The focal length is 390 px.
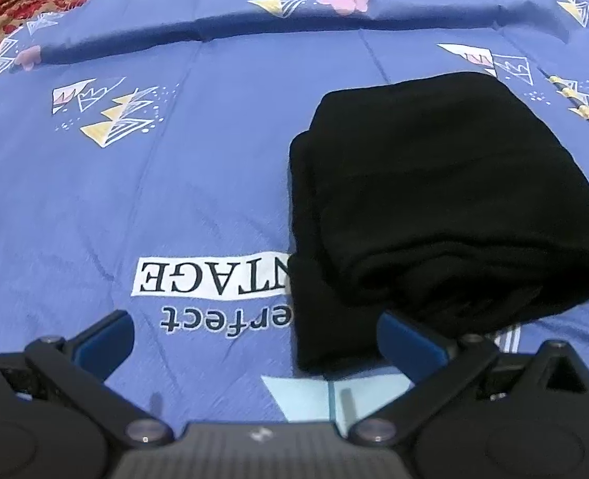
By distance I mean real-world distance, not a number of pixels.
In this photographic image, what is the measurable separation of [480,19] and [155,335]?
661mm

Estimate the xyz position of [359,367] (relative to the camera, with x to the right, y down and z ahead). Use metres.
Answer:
(0.038, 0.074, 0.213)

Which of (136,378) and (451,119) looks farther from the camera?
(451,119)

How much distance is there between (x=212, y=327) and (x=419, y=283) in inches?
5.19

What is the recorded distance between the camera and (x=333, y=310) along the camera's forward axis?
0.649ft

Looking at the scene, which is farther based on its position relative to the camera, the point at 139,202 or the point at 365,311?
the point at 139,202

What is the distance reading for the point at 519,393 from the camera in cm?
6.6

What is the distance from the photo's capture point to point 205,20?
0.526m

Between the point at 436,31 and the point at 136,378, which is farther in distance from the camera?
the point at 436,31

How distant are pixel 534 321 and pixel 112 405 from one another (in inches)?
9.85

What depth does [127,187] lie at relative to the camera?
1.062 ft

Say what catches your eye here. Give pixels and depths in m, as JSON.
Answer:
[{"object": "blue bedspread", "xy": [173, 178], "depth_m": 0.329}]

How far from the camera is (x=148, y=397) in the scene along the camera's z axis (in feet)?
0.660

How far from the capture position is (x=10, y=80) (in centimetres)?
54.6

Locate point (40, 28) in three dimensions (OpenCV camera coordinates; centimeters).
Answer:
(-51.5, -43.3, 58.1)

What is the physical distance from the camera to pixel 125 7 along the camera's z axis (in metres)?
0.558

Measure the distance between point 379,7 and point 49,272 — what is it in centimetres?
57.0

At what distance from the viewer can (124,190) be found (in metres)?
0.321
